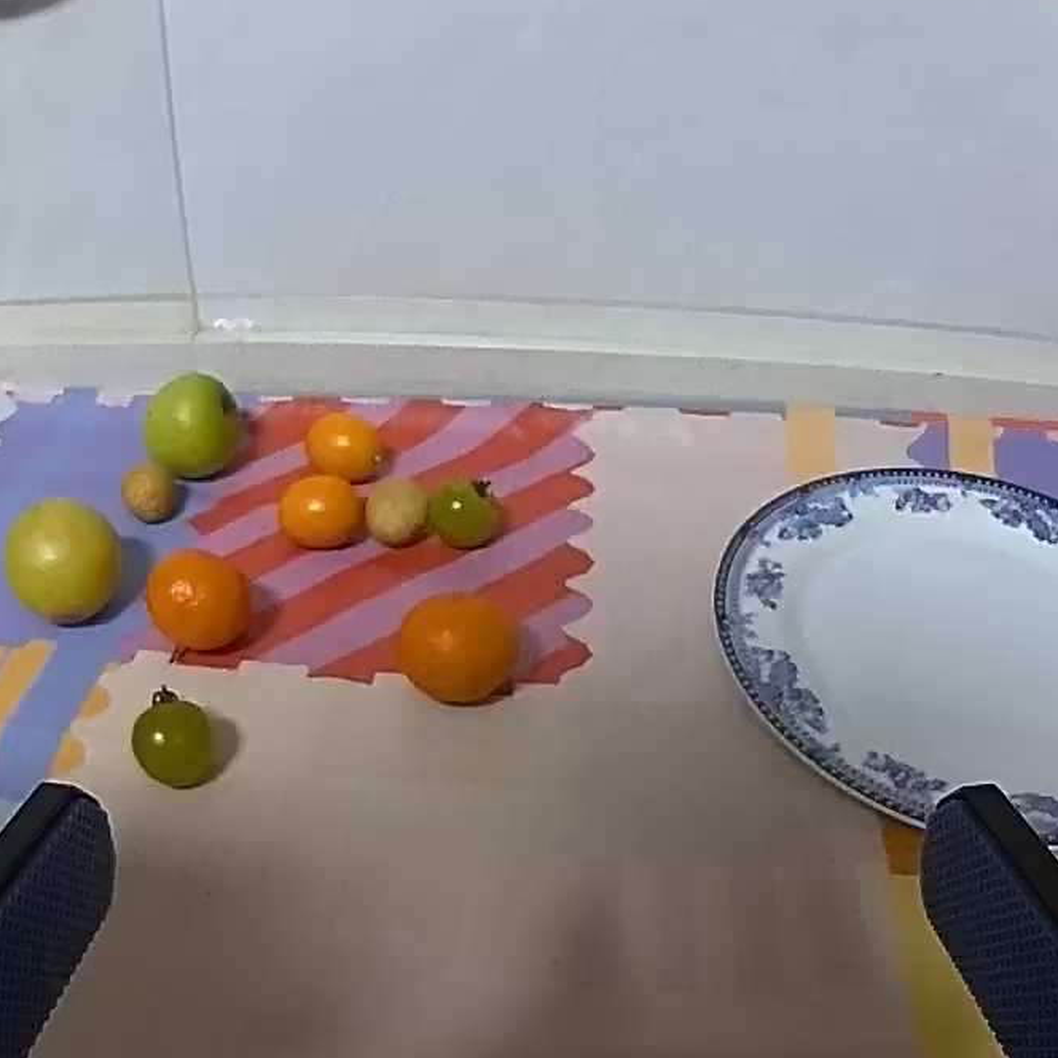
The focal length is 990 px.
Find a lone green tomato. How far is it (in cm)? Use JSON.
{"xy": [174, 736], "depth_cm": 29.4}
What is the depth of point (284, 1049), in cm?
22.4
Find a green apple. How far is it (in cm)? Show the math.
Location: (190, 423)
Edge pixels: (193, 373), (193, 480)
Size in pixels = 480 − 373 = 107 px
Actual size ≈ 4.9 cm
Distance = focal length × actual size ÷ size in pixels = 990 × 4.9 ÷ 107 = 45.3 cm
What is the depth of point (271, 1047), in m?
0.22
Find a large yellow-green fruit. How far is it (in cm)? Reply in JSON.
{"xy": [62, 561], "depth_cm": 34.4}
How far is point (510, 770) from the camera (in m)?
0.31
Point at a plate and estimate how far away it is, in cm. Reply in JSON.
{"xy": [784, 582], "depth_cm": 37.5}
